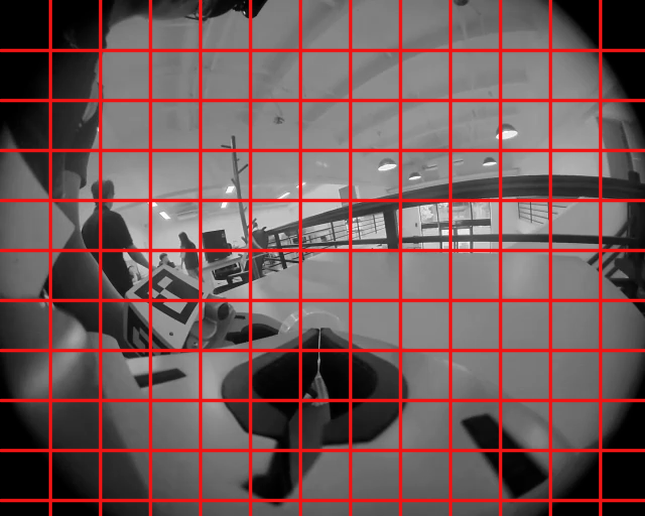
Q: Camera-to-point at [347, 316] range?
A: About 30.9 cm.
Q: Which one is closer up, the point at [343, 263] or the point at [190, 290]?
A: The point at [190, 290].
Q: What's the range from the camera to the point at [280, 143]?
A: About 344.6 cm.
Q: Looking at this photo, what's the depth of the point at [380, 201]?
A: About 77.0 cm.
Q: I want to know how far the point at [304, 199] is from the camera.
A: About 543.4 cm.
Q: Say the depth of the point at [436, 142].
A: About 353.2 cm.
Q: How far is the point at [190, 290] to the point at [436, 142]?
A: About 632.1 cm.
